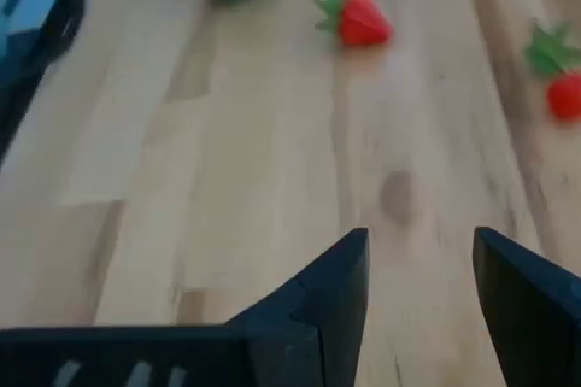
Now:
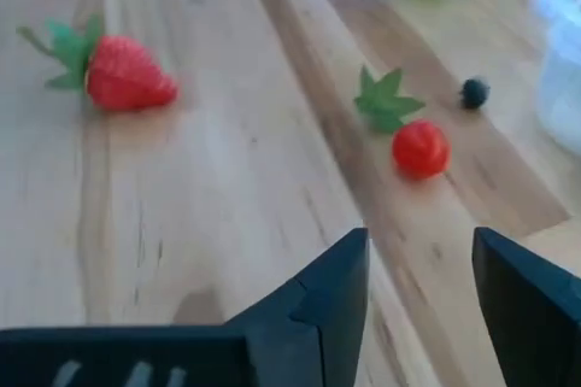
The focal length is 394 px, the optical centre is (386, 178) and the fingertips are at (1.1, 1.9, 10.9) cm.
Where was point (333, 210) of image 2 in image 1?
[492, 138]
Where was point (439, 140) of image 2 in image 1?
out of view
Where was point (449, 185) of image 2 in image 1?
out of view
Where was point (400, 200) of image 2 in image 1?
[545, 135]
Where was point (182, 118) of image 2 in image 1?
[394, 54]
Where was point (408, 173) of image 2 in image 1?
[556, 114]
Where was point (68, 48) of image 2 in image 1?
[332, 3]
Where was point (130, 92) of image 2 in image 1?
[364, 33]
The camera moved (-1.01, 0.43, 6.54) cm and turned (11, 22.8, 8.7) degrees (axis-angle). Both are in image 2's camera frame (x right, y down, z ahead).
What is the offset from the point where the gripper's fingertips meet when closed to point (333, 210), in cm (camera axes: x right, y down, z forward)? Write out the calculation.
Same point in image 1: (492, 138)
Lens distortion: small
Corrected for the turn = (492, 138) rotated by (-11, -22.8, -8.7) degrees = (331, 211)
Disparity in x = 331 − 333 = -2 px, too small to triangulate
Depth ≈ 16.0 cm
Right of the camera = (x − centre x) × depth ÷ focal length = (333 − 386) × 16.0 ÷ 394 = -2.2 cm
Down from the camera = (y − centre y) × depth ÷ focal length = (210 − 178) × 16.0 ÷ 394 = 1.3 cm
Offset = (right, down, depth) − fingertips = (-2.2, 1.3, 16.0) − (1.1, 1.9, 10.9) = (-3.3, -0.6, 5.1) cm
Is that point where the fingertips would close? no
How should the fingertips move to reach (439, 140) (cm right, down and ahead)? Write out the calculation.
Same point in image 1: out of view, so can't triangulate
Depth ≈ 16.9 cm
Right of the camera = (x − centre x) × depth ÷ focal length = (439 − 386) × 16.9 ÷ 394 = 2.3 cm
Down from the camera = (y − centre y) × depth ÷ focal length = (140 − 178) × 16.9 ÷ 394 = -1.6 cm
Offset = (right, down, depth) − fingertips = (2.3, -1.6, 16.9) − (1.1, 1.9, 10.9) = (1.2, -3.5, 6.0) cm
Is that point where the fingertips would close? no
